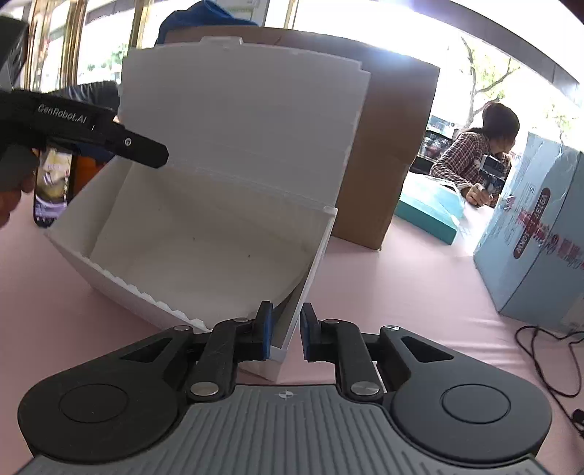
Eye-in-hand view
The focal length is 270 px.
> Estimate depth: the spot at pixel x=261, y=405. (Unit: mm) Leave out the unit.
52
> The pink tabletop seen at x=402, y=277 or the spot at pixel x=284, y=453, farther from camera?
pink tabletop seen at x=402, y=277
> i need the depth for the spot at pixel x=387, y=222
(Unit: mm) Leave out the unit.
377
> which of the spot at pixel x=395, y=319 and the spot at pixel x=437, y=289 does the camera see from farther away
spot at pixel x=437, y=289
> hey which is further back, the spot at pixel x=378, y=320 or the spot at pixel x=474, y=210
spot at pixel x=474, y=210
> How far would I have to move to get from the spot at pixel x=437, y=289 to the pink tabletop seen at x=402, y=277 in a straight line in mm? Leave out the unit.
62
